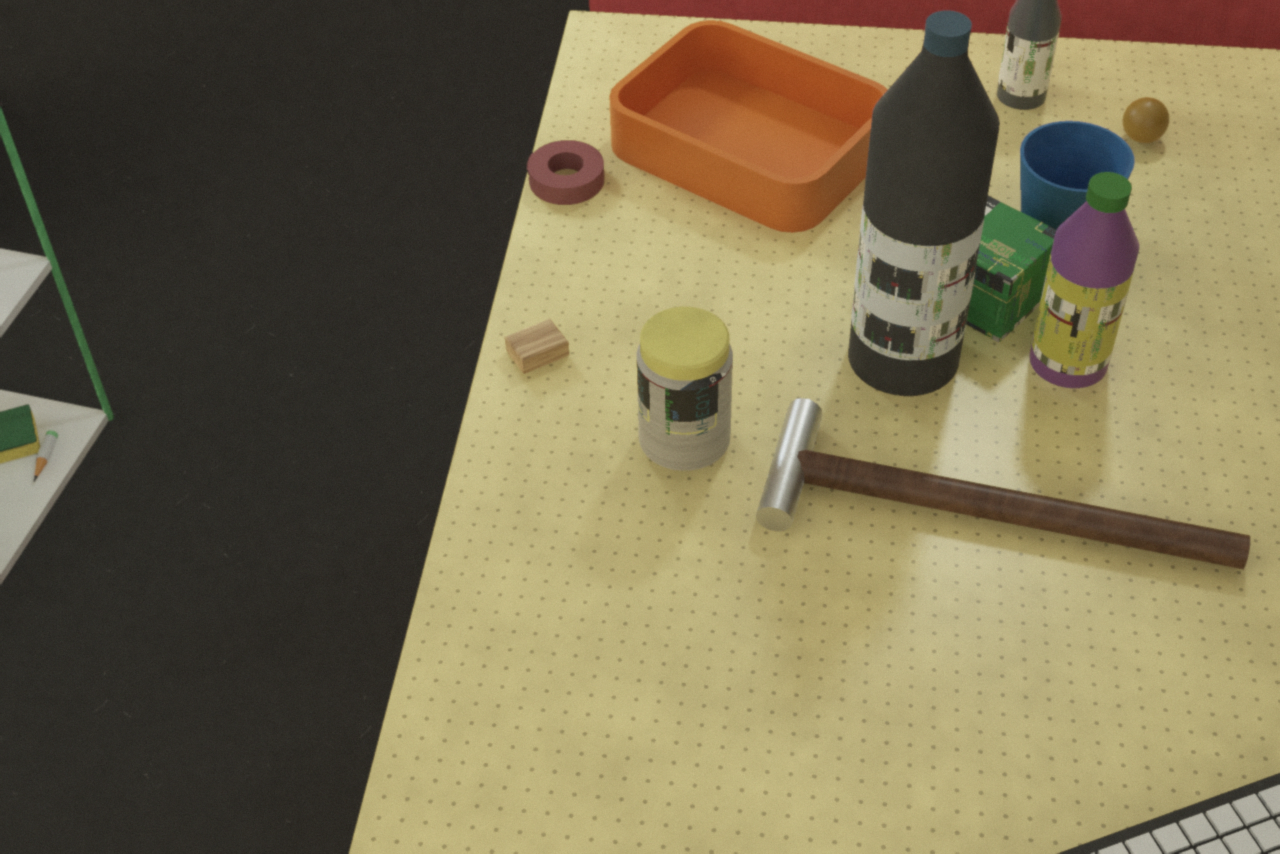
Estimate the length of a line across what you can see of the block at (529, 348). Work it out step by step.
Real span ≈ 4.5 cm
Opposite edges: (511, 356), (563, 335)
Span in the image = √((563 − 511)² + (356 − 335)²) = 56 px
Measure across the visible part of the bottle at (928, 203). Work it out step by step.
Real span ≈ 8.6 cm
Opposite edges: (864, 193), (984, 213)
Span in the image = √((984 − 864)² + (213 − 193)²) = 122 px
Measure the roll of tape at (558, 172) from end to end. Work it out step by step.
Real span ≈ 6.5 cm
Opposite edges: (528, 172), (603, 172)
Span in the image = 603 − 528 = 75 px
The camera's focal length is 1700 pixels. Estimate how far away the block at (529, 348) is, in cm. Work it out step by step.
Distance from the camera = focal length × real span ÷ span in the image = 1700 × 4.5 ÷ 56 = 136.6 cm
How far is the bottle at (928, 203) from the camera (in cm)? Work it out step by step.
Distance from the camera = focal length × real span ÷ span in the image = 1700 × 8.6 ÷ 122 = 119.8 cm
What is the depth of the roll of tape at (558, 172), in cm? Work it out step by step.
Distance from the camera = focal length × real span ÷ span in the image = 1700 × 6.5 ÷ 75 = 147.3 cm
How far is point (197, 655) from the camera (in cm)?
214.6
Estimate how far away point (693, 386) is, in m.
1.199
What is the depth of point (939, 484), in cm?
122.4
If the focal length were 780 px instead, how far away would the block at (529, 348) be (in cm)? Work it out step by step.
Distance from the camera = focal length × real span ÷ span in the image = 780 × 4.5 ÷ 56 = 62.7 cm
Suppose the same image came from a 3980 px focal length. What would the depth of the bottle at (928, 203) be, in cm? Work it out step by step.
Distance from the camera = focal length × real span ÷ span in the image = 3980 × 8.6 ÷ 122 = 280.6 cm
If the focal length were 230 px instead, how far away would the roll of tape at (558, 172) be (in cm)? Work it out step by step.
Distance from the camera = focal length × real span ÷ span in the image = 230 × 6.5 ÷ 75 = 19.9 cm
